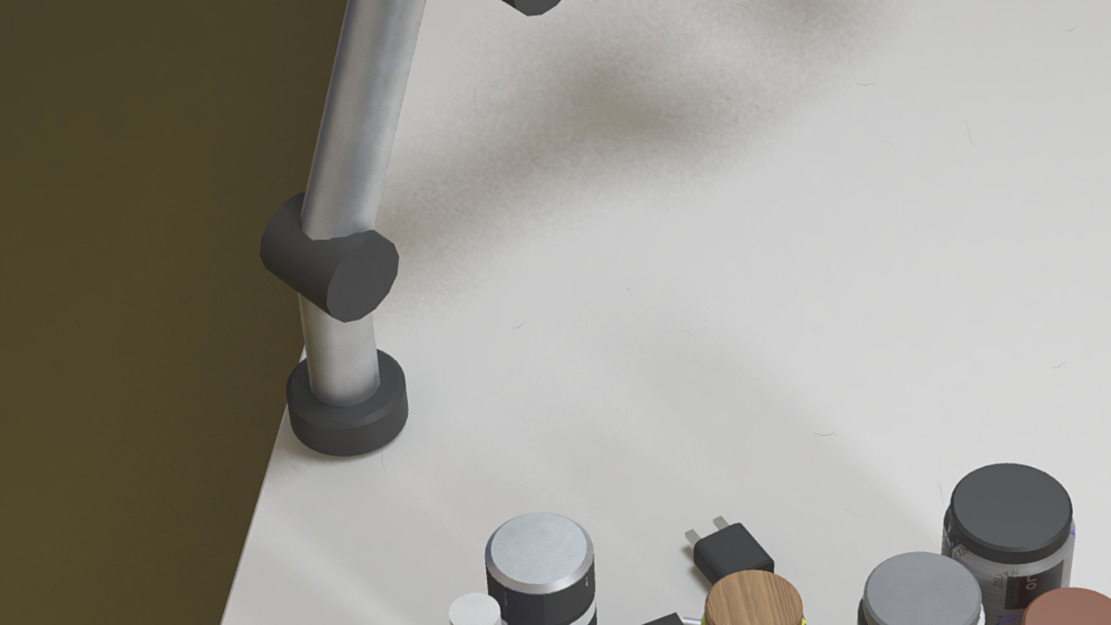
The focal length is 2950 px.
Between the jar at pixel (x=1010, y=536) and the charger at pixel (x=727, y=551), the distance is 0.2 m.
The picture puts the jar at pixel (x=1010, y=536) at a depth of 1.7 m.
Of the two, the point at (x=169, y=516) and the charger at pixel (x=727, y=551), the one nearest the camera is the charger at pixel (x=727, y=551).
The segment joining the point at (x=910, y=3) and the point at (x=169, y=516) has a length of 1.1 m.
